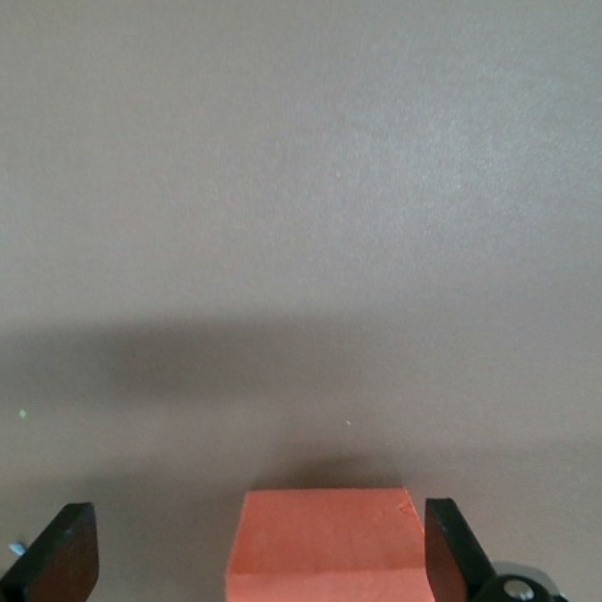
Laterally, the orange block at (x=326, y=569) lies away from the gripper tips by 2 centimeters right.
